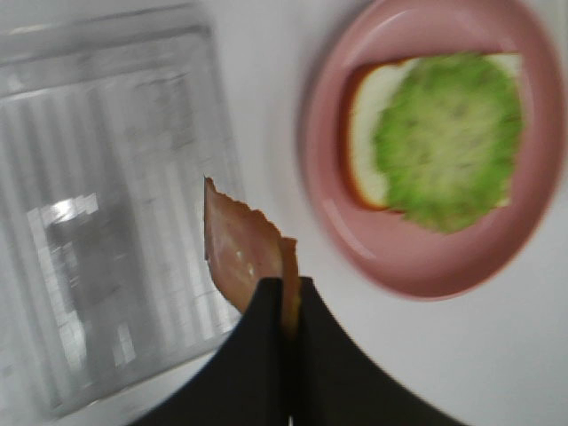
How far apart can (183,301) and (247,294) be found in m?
0.126

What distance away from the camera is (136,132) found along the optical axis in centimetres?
25.3

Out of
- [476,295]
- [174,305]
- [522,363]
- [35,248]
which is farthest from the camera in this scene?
[522,363]

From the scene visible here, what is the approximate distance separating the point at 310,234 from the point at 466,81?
144mm

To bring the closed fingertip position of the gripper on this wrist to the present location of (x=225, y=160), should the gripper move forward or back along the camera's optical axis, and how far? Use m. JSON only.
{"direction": "forward", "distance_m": 0.151}

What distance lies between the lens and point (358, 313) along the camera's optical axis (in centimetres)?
31.6

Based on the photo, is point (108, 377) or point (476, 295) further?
point (476, 295)

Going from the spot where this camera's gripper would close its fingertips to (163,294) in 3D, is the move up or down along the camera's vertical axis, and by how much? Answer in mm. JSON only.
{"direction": "down", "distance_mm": 29}

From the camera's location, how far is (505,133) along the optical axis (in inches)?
12.06

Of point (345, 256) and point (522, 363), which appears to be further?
point (522, 363)

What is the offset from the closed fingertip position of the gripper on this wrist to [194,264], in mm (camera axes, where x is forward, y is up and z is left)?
(149, -12, 54)

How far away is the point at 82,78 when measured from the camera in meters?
0.241

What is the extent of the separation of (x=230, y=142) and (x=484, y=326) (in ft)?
0.841

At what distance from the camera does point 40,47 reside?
0.764 feet

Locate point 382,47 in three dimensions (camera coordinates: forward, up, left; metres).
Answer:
(0.293, 0.097, -0.066)

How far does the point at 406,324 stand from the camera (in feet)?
1.088

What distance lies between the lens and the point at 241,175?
0.909 feet

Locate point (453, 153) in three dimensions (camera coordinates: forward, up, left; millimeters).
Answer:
(296, 27, -115)

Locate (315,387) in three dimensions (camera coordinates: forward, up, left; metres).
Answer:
(0.069, -0.030, -0.005)

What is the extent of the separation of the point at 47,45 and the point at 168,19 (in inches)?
2.58

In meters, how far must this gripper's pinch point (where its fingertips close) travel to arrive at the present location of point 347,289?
0.199

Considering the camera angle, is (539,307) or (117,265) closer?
(117,265)

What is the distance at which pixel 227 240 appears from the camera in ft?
0.528

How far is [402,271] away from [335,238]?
0.216ft

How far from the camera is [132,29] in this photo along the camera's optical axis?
24.8 cm

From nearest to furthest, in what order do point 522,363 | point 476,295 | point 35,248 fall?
point 35,248 < point 476,295 < point 522,363

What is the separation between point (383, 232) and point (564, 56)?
8.52 inches
